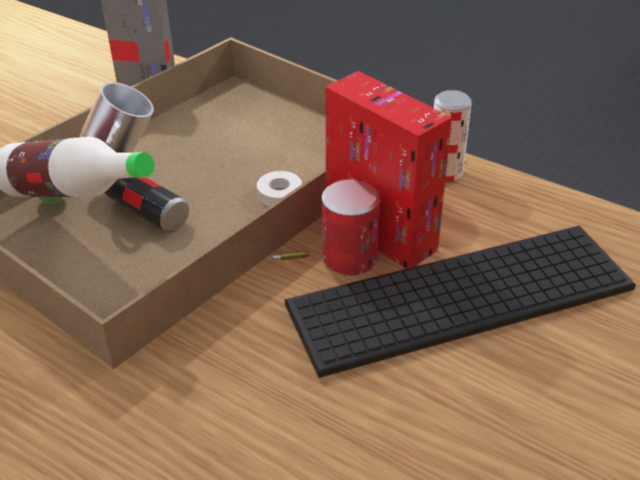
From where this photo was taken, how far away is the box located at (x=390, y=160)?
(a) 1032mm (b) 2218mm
a
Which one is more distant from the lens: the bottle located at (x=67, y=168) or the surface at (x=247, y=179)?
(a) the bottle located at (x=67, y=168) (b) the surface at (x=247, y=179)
b
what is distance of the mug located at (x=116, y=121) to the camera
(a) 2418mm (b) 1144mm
b
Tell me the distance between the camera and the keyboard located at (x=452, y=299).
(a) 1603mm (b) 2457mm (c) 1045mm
c
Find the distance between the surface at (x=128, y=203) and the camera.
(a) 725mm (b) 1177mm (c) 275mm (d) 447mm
b
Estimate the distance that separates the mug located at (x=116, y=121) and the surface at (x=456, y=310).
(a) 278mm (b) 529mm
b
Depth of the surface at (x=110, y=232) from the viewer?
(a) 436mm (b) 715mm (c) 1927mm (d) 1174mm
d
